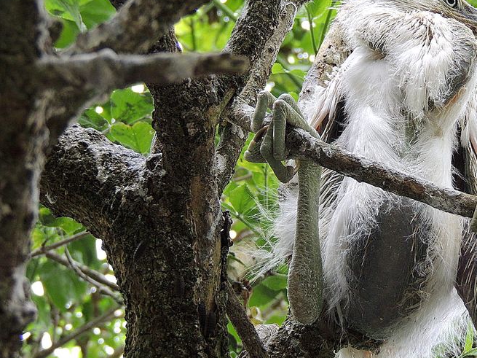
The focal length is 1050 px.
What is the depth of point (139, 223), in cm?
70.3
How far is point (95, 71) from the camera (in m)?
0.496
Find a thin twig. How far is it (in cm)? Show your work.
Pixel: (135, 68)
Opposite edges: (38, 71), (248, 64)
Span in pixels = √((248 - 38)² + (71 - 64)²) = 210 px
Real span ≈ 10.0 cm
Depth = focal length · real span / span in pixels = 1050 · 10.0 / 210 = 50.0 cm
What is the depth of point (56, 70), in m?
0.503
